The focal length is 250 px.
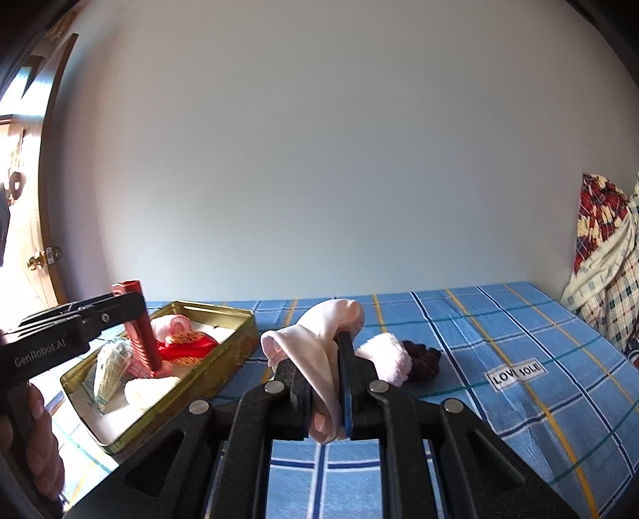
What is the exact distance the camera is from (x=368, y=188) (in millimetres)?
437

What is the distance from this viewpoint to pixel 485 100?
34.4 centimetres

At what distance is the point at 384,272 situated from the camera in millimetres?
485

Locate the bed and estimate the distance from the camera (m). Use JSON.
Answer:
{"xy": [500, 339], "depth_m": 0.285}

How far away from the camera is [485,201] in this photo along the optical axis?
1.382ft

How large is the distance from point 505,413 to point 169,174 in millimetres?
709

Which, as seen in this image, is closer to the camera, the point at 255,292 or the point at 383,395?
the point at 383,395

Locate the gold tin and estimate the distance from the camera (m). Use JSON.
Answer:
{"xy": [223, 363], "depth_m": 0.274}

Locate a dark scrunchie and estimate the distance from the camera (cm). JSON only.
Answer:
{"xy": [423, 359], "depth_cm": 24.4}

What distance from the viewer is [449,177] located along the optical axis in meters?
0.414

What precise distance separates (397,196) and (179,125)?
50.3 centimetres

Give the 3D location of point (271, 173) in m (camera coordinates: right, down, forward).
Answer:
(-0.099, -0.195, 0.439)

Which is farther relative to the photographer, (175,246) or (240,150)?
(175,246)

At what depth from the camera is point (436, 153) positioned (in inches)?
15.82

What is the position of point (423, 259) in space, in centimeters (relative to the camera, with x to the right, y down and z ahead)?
(20.4, -3.1, 47.1)

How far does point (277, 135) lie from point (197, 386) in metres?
0.437

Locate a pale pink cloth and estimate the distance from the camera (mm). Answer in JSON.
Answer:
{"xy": [320, 343], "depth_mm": 106}

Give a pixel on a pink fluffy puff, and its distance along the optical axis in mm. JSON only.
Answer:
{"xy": [390, 359], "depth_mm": 221}

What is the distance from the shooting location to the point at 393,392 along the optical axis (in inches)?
2.93

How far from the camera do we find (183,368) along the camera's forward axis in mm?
244

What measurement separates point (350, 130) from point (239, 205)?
0.262 meters

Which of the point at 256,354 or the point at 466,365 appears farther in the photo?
the point at 256,354
